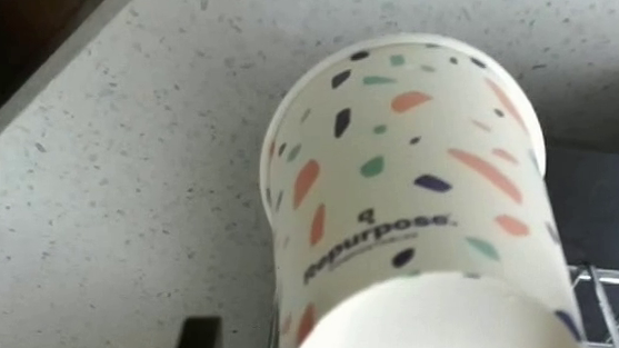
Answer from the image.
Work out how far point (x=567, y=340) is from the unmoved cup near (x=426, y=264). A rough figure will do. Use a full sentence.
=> The direct distance between point (x=567, y=340) and the unmoved cup near (x=426, y=264) works out to 1in.
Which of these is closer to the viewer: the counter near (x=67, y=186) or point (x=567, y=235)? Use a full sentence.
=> Comparing how far the counter near (x=67, y=186) and point (x=567, y=235) are from the camera, the nearer is point (x=567, y=235).
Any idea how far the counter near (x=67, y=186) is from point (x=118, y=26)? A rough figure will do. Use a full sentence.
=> The actual distance between the counter near (x=67, y=186) and point (x=118, y=26) is close to 4in.
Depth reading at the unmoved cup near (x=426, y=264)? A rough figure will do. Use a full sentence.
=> By my estimate, the unmoved cup near (x=426, y=264) is 6in from the camera.
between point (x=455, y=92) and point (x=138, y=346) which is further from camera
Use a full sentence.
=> Comparing how far point (x=455, y=92) and point (x=138, y=346) are from the camera, the farther is point (x=138, y=346).
